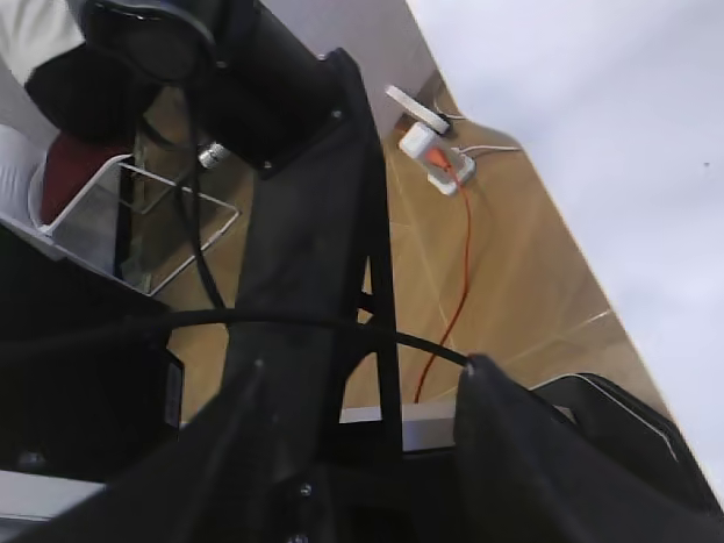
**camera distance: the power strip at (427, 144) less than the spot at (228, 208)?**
Yes

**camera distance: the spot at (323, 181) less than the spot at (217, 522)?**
No

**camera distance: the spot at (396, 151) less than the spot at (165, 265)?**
Yes

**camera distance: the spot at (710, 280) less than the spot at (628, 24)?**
Yes

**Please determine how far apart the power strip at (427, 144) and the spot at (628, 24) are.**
Looks like 0.965m.

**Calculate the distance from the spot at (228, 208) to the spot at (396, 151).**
roughly 0.717m

